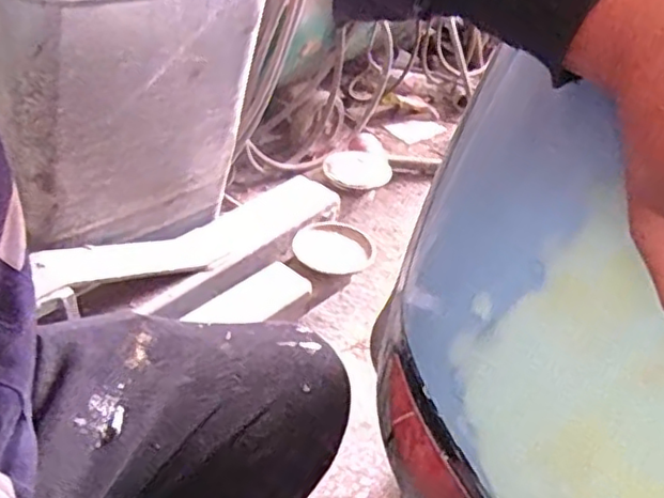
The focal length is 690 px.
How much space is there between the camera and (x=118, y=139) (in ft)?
2.86

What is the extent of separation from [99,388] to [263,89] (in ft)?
2.85

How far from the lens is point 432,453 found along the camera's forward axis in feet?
1.53

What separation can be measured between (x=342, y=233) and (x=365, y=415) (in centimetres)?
30.2

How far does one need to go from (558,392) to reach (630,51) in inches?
6.95

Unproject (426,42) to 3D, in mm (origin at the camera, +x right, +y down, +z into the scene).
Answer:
(229, -503, 1671)

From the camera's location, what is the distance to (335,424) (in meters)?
0.61

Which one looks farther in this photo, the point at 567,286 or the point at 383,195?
the point at 383,195

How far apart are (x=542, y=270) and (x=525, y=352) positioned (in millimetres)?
47

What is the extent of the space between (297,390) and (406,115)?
1194 millimetres

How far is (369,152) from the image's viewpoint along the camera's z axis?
1.38 meters

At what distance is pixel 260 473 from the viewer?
0.57m

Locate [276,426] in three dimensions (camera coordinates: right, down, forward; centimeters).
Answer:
(-4.7, 14.9, 57.7)

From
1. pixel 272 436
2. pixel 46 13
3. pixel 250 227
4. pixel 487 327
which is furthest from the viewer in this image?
pixel 250 227

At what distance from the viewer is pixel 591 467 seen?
35.3cm

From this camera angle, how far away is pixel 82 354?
21.33 inches

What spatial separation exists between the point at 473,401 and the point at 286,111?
3.861ft

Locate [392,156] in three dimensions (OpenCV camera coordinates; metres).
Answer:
(0.132, -0.201, 1.492)

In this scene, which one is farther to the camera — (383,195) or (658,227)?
(383,195)

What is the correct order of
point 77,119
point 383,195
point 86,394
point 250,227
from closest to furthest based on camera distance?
point 86,394, point 77,119, point 250,227, point 383,195

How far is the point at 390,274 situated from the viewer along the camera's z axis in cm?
122.0

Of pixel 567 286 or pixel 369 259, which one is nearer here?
pixel 567 286

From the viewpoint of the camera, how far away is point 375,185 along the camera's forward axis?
1.31 metres
